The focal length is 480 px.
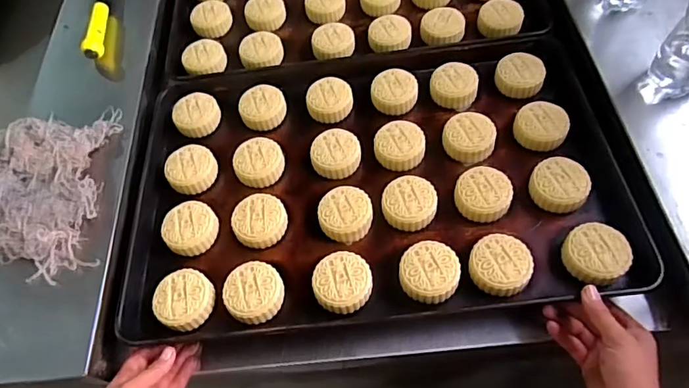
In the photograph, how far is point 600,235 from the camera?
53.3cm

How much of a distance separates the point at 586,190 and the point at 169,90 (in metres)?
0.593

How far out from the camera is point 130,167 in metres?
0.667

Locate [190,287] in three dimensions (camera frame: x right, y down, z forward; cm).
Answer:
(-17.5, 10.6, 55.1)

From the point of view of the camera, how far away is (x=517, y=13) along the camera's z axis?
0.730 m

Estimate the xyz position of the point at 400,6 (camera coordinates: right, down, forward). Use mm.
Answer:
(93, -312, 809)

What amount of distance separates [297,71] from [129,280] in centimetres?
37.3

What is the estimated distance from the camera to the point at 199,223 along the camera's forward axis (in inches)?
23.44

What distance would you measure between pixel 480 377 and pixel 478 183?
842 millimetres

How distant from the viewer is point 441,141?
0.657m

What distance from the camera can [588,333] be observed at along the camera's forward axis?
0.514 metres

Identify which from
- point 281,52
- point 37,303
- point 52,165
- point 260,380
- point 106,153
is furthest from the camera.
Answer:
point 260,380

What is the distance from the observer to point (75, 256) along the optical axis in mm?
605

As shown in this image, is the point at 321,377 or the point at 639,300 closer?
the point at 639,300

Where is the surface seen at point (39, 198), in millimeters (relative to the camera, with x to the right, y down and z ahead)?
(-371, 5, 589)

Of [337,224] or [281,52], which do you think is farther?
[281,52]

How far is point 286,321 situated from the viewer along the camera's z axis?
0.555 meters

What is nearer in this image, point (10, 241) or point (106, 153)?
point (10, 241)

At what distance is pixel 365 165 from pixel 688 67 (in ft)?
1.341

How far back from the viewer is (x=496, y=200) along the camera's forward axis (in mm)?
570

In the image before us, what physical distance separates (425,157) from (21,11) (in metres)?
2.310

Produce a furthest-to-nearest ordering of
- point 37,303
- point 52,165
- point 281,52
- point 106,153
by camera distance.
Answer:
point 281,52, point 106,153, point 52,165, point 37,303

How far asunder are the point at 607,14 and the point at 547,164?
0.295m
